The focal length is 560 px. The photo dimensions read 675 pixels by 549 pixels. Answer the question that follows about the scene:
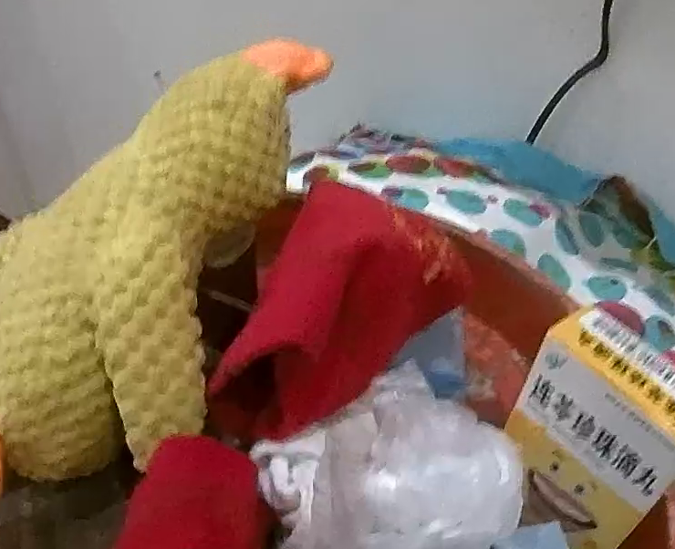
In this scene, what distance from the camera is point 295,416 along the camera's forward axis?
0.160 m

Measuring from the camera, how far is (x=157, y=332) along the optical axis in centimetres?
15.8

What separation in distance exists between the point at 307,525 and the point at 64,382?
0.086 metres

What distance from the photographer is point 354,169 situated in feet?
1.164

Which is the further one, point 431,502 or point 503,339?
point 503,339

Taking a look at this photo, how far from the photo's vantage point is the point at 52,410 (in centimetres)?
15.5

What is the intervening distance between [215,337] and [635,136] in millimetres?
299

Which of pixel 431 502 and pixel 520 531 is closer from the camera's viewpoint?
pixel 431 502

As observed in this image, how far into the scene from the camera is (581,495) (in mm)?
144

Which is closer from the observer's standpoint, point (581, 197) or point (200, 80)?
point (200, 80)

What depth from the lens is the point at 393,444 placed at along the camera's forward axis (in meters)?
0.133

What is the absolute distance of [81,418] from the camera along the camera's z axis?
0.161 metres

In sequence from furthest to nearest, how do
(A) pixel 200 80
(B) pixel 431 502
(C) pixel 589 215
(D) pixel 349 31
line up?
(D) pixel 349 31 > (C) pixel 589 215 > (A) pixel 200 80 > (B) pixel 431 502

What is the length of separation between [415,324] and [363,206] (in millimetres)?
41

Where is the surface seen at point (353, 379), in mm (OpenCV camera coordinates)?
(4, 29, 154)

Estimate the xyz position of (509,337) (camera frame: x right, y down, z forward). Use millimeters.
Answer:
(83, 28, 263)

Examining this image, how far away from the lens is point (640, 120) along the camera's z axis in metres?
0.326

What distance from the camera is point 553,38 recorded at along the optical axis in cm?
33.9

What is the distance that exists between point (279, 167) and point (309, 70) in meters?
0.045

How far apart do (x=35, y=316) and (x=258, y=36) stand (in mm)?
410

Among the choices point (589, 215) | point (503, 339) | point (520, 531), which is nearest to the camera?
point (520, 531)

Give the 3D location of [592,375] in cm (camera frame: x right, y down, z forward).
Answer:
(6.7, 2.3, 13.6)

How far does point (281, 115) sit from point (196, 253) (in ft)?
0.198
